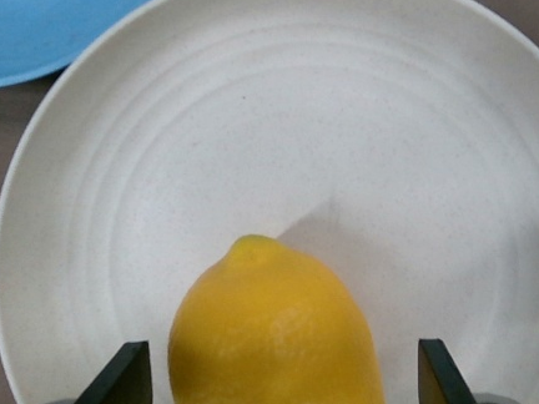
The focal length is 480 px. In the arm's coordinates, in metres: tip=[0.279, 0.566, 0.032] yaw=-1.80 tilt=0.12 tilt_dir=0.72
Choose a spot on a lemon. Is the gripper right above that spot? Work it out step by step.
Lemon: pixel (276, 360)
Spot straight below the gripper: (284, 350)
Error right in the picture ≈ 0.004 m
Error up in the picture ≈ 0.011 m (as if seen from straight overhead; perspective puts the point's pixel below the landing spot)
Picture right, in the arm's axes = (cos(yaw), sin(yaw)) = (cos(-1.80), sin(-1.80)) = (-0.227, -0.974)
Picture up, in the arm's axes = (-sin(yaw), cos(yaw)) = (0.974, -0.227)
Move = error right × picture right + error up × picture up = 0.004 × (-0.227, -0.974) + 0.011 × (0.974, -0.227) = (0.010, -0.006) m
Target = tip + move = (0.279, 0.566) + (0.010, -0.006) = (0.289, 0.560) m
Distance to move = √(0.010² + (-0.006)²) = 0.012 m
Lined up (within 0.02 m)? 0.012 < 0.02, so yes
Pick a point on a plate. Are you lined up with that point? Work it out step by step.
Plate: pixel (438, 161)
Spot straight below the gripper: (284, 350)
Error right in the picture ≈ 0.055 m
Error up in the picture ≈ 0.064 m
Picture right, in the arm's axes = (cos(yaw), sin(yaw)) = (cos(-1.80), sin(-1.80)) = (-0.227, -0.974)
Picture up, in the arm's axes = (-sin(yaw), cos(yaw)) = (0.974, -0.227)
Move = error right × picture right + error up × picture up = 0.055 × (-0.227, -0.974) + 0.064 × (0.974, -0.227) = (0.050, -0.068) m
Target = tip + move = (0.279, 0.566) + (0.050, -0.068) = (0.329, 0.498) m
Distance to move = √(0.050² + (-0.068)²) = 0.084 m
Lined up (within 0.02 m)? 0.084 ≥ 0.02, so no
